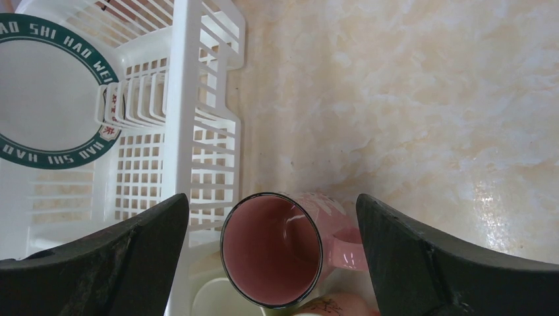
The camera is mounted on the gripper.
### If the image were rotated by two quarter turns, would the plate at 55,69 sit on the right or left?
right

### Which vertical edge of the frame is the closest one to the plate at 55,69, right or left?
left

